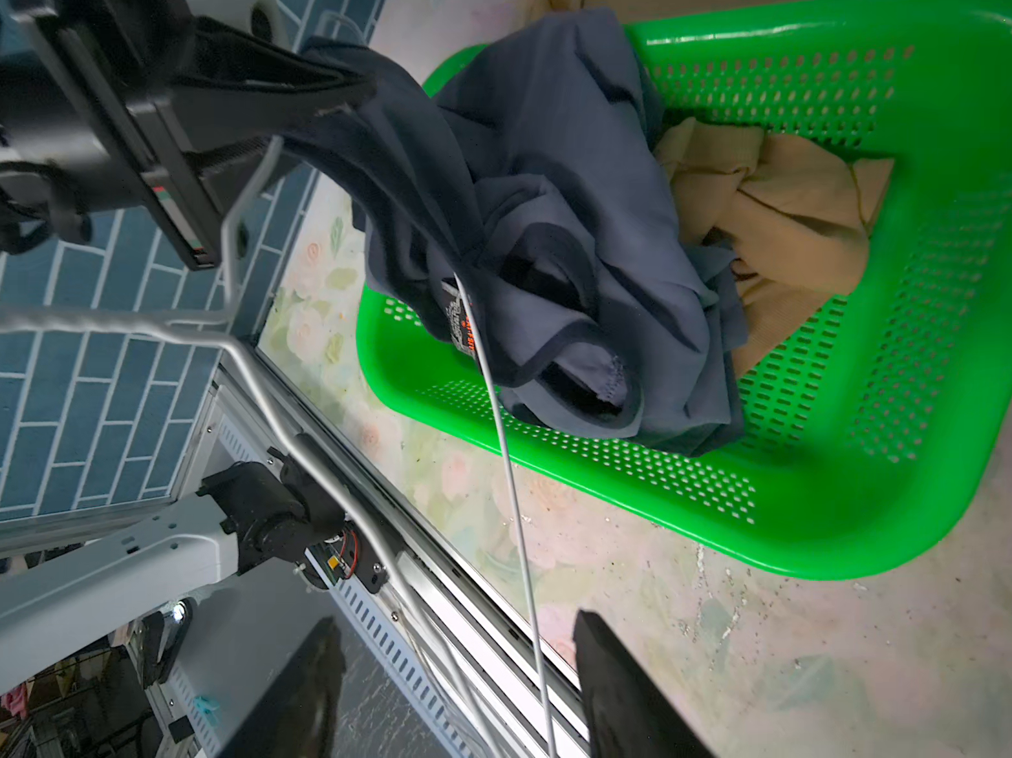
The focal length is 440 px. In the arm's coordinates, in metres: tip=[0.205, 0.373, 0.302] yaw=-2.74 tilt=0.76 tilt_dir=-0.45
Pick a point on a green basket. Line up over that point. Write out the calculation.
Green basket: pixel (829, 533)
Where the gripper would land: (625, 502)
Error right in the image ~ 0.093 m
Error up in the image ~ -0.007 m
Image right, in the arm's axes = (cos(yaw), sin(yaw)) = (cos(-2.74), sin(-2.74)) = (-0.920, -0.391)
Image up, in the arm's axes = (-sin(yaw), cos(yaw)) = (0.391, -0.920)
Move = error right * image right + error up * image up = 0.093 * (-0.920, -0.391) + (-0.007) * (0.391, -0.920) = (-0.088, -0.030) m
Target = tip + move = (0.205, 0.373) + (-0.088, -0.030) = (0.117, 0.343) m
Length of the move = sqrt((-0.088)**2 + (-0.030)**2) = 0.093 m
Lined up already (within 0.02 m)? 0.093 >= 0.02, so no
